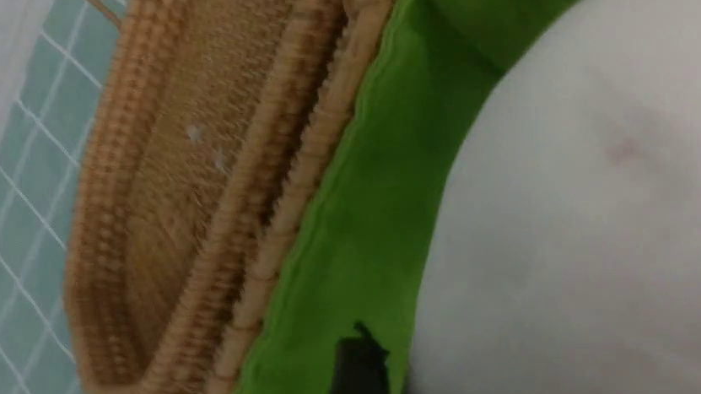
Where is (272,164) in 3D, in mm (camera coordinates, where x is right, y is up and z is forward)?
(-22, 9, 210)

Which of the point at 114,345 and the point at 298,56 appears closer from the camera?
the point at 298,56

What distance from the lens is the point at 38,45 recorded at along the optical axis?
457 millimetres

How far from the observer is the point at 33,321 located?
18.41 inches

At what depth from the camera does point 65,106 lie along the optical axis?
1.460 feet

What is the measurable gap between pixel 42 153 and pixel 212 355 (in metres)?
0.285

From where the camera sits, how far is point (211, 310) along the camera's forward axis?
0.225 m

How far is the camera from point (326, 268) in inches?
7.67

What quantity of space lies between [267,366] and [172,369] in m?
0.056

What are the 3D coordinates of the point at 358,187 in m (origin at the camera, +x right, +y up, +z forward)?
(0.002, 0.002, 0.191)

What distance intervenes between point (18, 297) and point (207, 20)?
0.249m

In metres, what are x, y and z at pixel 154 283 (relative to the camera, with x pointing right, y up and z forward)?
(-0.088, -0.039, 0.336)

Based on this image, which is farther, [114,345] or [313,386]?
[114,345]

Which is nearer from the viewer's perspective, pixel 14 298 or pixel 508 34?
pixel 508 34

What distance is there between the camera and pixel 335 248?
194 millimetres

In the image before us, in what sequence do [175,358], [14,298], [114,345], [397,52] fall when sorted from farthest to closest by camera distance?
[14,298] → [114,345] → [175,358] → [397,52]

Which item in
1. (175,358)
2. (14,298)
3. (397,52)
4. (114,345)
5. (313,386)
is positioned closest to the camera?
(397,52)

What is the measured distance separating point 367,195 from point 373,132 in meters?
0.017

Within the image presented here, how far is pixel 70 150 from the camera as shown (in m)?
0.442

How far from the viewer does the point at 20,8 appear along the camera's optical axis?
0.433 metres

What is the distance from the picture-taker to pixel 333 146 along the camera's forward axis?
187 millimetres

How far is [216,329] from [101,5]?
0.253m
